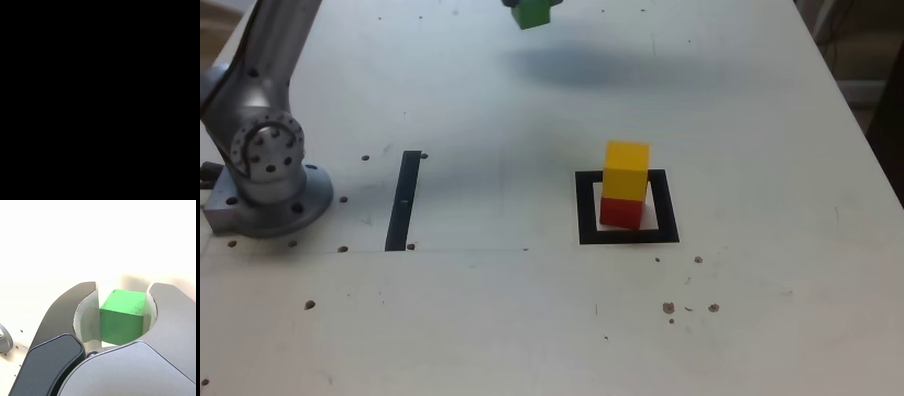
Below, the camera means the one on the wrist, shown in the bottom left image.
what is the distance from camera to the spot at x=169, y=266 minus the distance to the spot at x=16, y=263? -8.4 cm
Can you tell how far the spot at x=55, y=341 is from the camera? 7.1 cm
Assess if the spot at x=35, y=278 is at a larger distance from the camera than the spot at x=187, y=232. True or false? true
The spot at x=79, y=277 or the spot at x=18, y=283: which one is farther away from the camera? the spot at x=18, y=283
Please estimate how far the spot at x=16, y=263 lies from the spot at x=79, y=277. 12.1 cm
